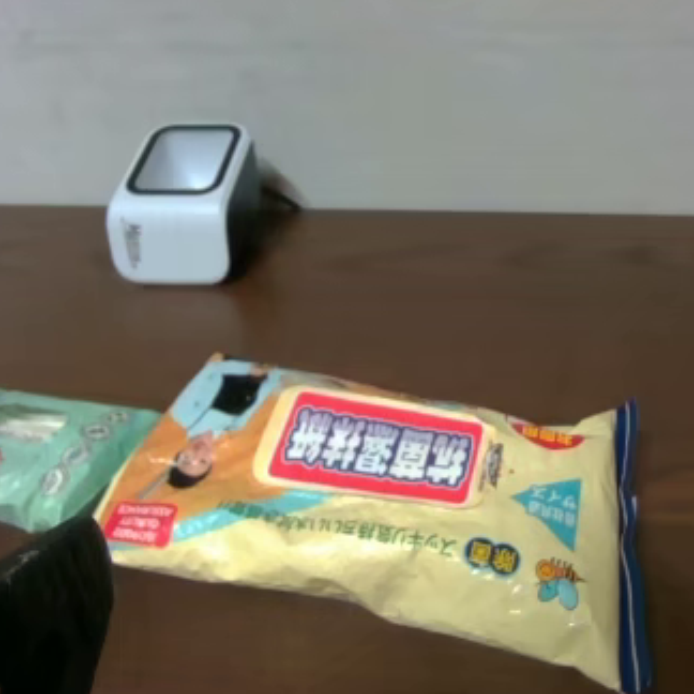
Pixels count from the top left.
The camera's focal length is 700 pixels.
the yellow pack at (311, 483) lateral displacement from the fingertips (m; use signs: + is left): 0.053
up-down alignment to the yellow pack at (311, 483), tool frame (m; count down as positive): 0.100
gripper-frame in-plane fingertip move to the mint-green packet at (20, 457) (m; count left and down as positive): 0.189, 0.112
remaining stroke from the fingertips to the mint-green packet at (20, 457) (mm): 178
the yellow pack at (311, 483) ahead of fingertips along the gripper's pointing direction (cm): 14.7
